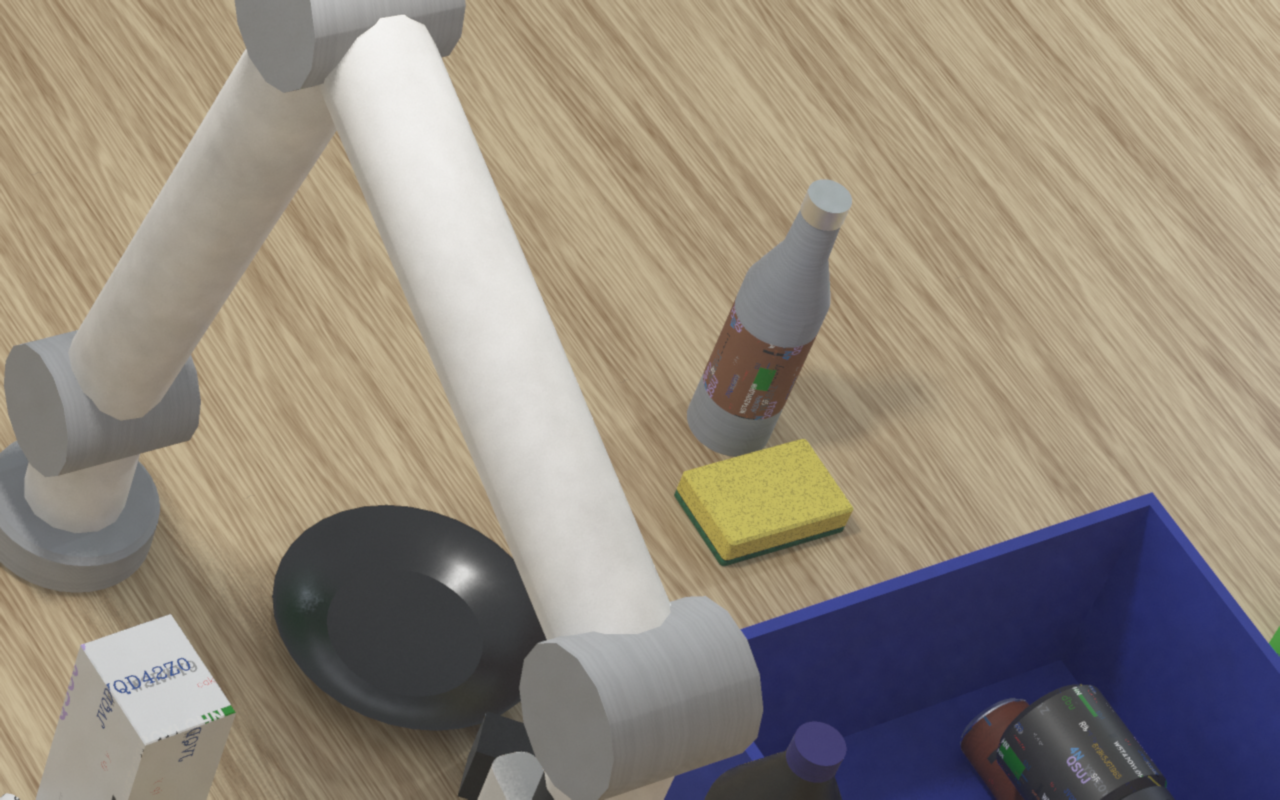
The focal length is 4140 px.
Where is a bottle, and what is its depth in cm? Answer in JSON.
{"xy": [770, 330], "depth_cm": 274.8}
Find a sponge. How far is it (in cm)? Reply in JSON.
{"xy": [763, 502], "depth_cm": 278.5}
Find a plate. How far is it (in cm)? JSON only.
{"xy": [406, 616], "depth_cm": 266.3}
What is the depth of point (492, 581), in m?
2.69
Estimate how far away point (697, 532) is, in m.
2.79
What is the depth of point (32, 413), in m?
2.52
